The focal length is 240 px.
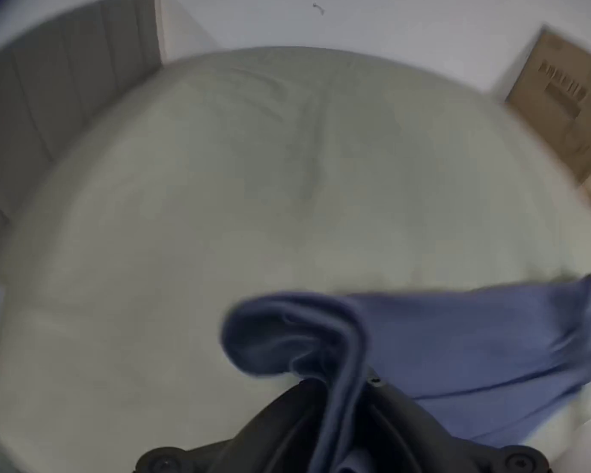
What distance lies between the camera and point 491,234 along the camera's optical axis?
253 mm

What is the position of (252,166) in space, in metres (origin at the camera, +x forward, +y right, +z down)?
(0.289, -0.054, -0.084)

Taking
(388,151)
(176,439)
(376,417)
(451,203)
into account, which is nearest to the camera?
(376,417)

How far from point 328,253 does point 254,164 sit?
0.150 metres

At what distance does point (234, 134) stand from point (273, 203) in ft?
0.511

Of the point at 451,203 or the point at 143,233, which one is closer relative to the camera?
the point at 143,233

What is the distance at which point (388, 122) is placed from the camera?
38.6 cm

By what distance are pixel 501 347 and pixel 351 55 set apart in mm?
924

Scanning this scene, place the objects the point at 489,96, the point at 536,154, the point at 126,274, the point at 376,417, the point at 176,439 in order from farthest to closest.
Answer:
the point at 489,96
the point at 536,154
the point at 126,274
the point at 176,439
the point at 376,417

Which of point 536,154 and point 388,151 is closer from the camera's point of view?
point 388,151

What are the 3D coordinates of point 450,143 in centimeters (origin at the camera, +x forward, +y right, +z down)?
(37.7, 28.1, -18.7)

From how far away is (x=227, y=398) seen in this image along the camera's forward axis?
14.5cm

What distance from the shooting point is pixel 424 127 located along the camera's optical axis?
0.397 m

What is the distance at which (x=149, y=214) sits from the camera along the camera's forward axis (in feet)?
0.796

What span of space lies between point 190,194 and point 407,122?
15.33 inches

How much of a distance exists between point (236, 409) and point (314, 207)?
19.8 cm

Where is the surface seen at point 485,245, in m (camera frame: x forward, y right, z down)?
(0.242, 0.237, 0.004)

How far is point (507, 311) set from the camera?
172mm

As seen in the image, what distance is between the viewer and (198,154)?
304 millimetres

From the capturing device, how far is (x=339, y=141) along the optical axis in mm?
330

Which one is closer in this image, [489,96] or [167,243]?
[167,243]

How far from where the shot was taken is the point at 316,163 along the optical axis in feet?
0.973
